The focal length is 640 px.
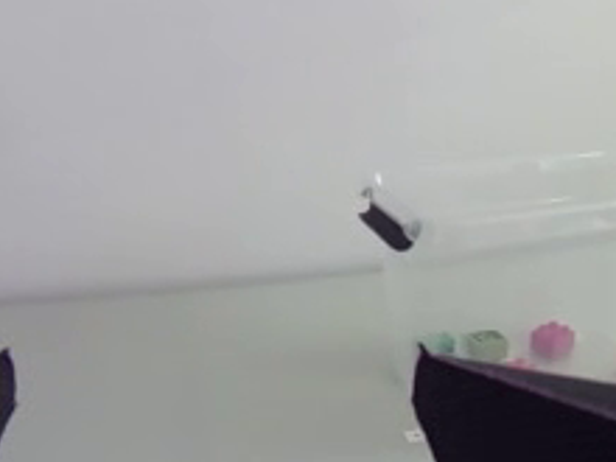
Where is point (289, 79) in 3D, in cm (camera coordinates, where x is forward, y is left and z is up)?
(76.8, 2.0, 18.6)

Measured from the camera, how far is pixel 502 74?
0.812m

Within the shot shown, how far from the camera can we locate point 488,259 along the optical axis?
394mm

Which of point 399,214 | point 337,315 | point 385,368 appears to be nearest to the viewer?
point 399,214

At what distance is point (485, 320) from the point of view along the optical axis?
41.8 cm

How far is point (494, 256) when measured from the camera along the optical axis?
1.292ft

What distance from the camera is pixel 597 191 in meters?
0.588

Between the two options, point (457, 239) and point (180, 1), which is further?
point (180, 1)

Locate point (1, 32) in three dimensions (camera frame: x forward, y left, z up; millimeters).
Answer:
(691, 374, 247)

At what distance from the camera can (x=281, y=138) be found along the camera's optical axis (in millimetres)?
786

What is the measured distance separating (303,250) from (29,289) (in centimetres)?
36.9

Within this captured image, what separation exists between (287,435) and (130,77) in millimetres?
475

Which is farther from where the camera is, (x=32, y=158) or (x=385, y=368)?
(x=32, y=158)

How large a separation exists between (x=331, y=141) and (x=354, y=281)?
0.179 m

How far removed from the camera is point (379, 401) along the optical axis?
0.523 meters

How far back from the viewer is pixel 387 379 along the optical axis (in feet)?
1.833

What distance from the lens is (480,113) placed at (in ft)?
2.689

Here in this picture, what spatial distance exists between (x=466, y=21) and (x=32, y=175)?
1.956 feet

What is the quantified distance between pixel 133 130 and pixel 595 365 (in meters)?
0.579

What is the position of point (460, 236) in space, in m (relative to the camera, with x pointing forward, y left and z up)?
(0.383, -0.094, -0.004)

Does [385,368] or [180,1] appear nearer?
[385,368]

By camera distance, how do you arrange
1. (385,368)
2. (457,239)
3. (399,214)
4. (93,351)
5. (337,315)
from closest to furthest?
(457,239) < (399,214) < (385,368) < (93,351) < (337,315)

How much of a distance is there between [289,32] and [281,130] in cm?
12.3
